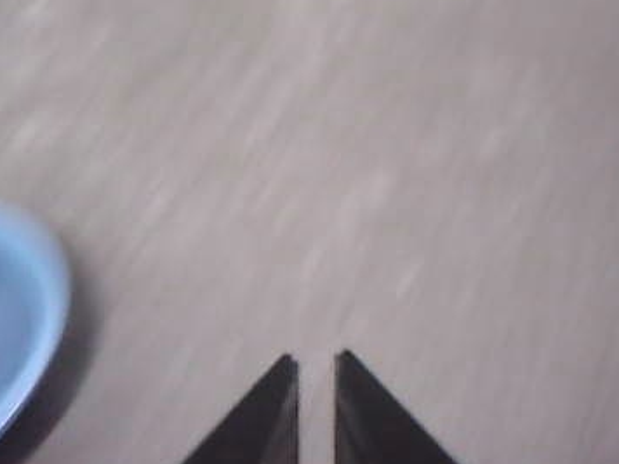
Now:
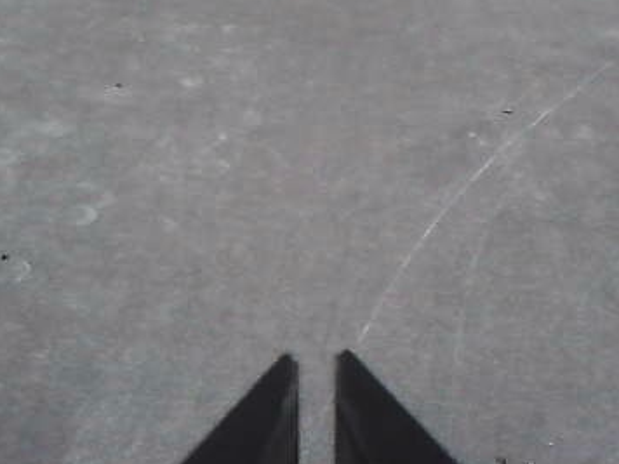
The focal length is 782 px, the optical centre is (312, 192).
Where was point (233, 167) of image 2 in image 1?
[522, 237]
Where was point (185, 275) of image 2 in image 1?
[477, 340]
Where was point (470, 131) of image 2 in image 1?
out of view
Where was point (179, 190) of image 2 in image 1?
[476, 256]
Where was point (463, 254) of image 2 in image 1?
out of view
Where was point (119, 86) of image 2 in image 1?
[432, 138]
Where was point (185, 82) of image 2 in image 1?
[486, 138]
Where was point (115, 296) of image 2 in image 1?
[425, 351]
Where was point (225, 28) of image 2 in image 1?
[526, 75]
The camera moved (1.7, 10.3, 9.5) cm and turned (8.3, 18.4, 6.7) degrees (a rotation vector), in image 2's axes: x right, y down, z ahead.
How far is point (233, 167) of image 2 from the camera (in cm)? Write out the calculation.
In image 1: (522, 237)
Lens distortion: small
Without the rotation = (522, 237) rotated by (-8.3, -18.4, -6.7) degrees = (278, 340)
Disparity in y = 340 - 167 = 173 px
Pixels from centre = 340 - 192 = 148 px
Depth = (focal length * move down - pixels from centre * move ahead) / disparity = (782 * 10.3 - 148 * 9.5) / 173 = (8054.6 - 1406) / 173 = 6648.6 / 173 = 38.4 cm
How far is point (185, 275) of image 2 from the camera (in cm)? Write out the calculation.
In image 1: (477, 340)
Lens distortion: small
Without the rotation = (477, 340) rotated by (-8.3, -18.4, -6.7) degrees = (248, 452)
Disparity in y = 452 - 275 = 177 px
Pixels from centre = 452 - 192 = 260 px
Depth = (focal length * move down - pixels from centre * move ahead) / disparity = (782 * 10.3 - 260 * 9.5) / 177 = (8054.6 - 2470) / 177 = 5584.6 / 177 = 31.6 cm
